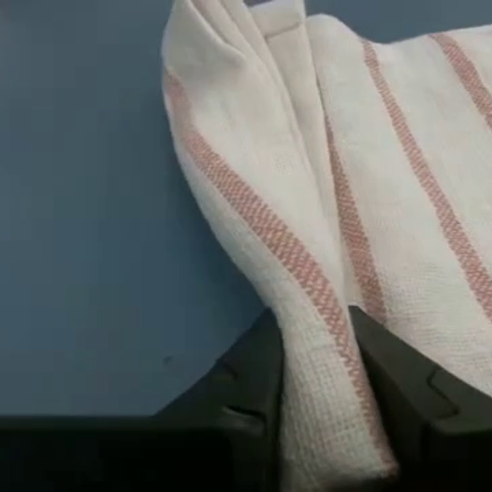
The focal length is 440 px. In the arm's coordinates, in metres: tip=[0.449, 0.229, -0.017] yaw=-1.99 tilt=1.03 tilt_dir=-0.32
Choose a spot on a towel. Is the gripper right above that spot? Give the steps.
Towel: pixel (450, 178)
Where the gripper would land: (317, 323)
Error right in the image ≈ 0.046 m
Error up in the image ≈ 0.052 m
Image right, in the arm's axes = (cos(yaw), sin(yaw)) = (cos(-1.99), sin(-1.99)) = (-0.407, -0.913)
Image up, in the arm's axes = (-sin(yaw), cos(yaw)) = (0.913, -0.407)
Move = error right * image right + error up * image up = 0.046 * (-0.407, -0.913) + 0.052 * (0.913, -0.407) = (0.029, -0.063) m
Goal = tip + move = (0.449, 0.229) + (0.029, -0.063) = (0.478, 0.166) m
Length of the move = sqrt(0.029^2 + (-0.063)^2) = 0.069 m
Lined up (within 0.02 m)? 0.069 >= 0.02, so no
